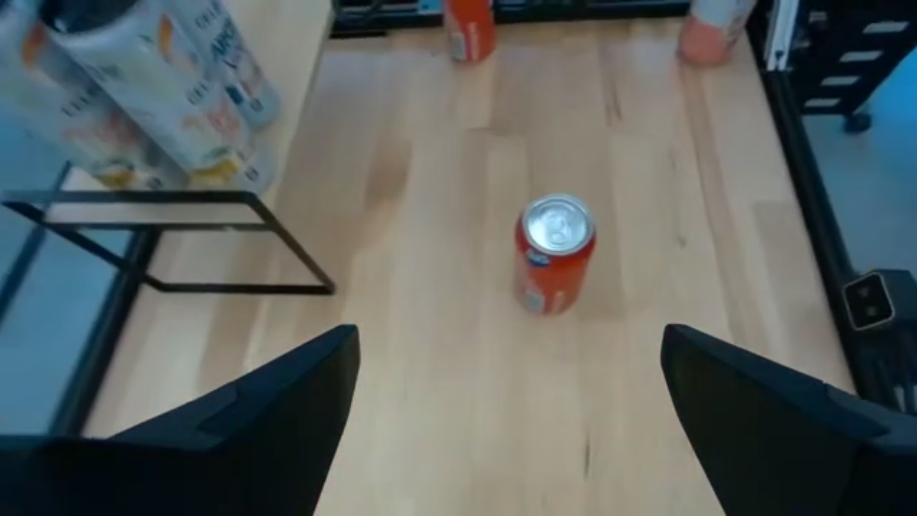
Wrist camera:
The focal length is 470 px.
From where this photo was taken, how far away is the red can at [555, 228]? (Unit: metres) 0.359 metres
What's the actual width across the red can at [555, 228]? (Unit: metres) 0.057 metres
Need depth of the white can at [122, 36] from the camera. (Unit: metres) 0.235 metres
